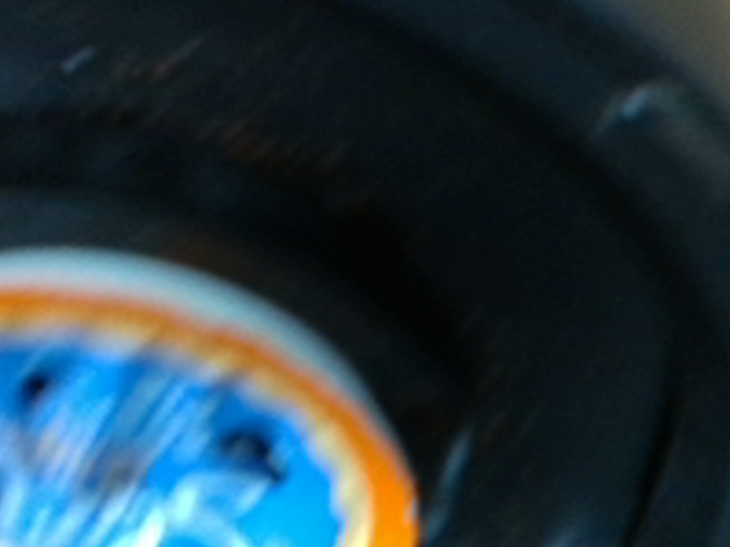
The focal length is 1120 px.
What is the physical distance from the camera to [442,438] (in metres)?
0.098

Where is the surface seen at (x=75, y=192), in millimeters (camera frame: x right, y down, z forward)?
(-21, -6, 83)

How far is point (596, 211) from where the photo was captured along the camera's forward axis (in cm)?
8.5

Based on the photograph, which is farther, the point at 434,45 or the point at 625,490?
the point at 625,490

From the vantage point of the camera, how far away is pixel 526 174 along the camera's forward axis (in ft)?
0.273

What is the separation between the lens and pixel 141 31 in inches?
3.08

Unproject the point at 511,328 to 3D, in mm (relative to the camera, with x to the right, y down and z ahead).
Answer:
(13, 5, 96)

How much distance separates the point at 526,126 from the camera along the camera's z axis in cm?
7.8

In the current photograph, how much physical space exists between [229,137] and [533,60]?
0.087 feet

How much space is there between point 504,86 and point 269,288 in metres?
0.024

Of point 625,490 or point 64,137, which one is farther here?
point 625,490

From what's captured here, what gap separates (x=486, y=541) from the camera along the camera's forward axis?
0.392 ft

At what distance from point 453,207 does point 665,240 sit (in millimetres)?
17

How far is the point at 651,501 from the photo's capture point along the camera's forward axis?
0.108 meters

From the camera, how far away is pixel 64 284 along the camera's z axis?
0.268 ft

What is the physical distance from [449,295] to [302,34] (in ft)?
0.089

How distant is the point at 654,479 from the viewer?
10.7cm

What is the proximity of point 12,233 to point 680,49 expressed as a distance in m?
0.048

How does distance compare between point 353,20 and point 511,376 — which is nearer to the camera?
point 353,20

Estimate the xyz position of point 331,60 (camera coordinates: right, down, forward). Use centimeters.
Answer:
(-0.2, -1.5, 7.8)
